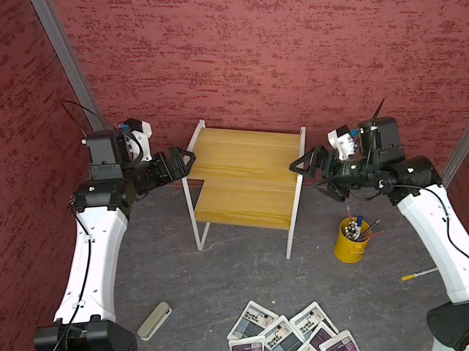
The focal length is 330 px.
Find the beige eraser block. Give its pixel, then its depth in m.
(157, 319), 0.872 m
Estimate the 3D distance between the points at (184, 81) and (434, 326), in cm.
87.4
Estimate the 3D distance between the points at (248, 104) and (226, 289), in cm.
56.7
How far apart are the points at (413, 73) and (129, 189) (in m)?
0.827
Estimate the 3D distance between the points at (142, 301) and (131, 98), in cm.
61.0
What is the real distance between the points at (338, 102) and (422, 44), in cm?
25.7
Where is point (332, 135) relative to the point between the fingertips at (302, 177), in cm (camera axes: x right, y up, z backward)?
6.2, 8.8, 3.0
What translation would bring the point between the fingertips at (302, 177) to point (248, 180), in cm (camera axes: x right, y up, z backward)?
-12.8, -0.1, -5.5
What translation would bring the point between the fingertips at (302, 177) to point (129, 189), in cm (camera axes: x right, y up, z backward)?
-31.9, -4.4, 17.7
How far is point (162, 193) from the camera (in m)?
1.214
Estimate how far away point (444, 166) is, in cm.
118.8
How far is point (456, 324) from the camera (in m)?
0.487
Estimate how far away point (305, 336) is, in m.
0.864
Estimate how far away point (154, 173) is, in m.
0.663
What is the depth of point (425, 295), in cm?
96.6
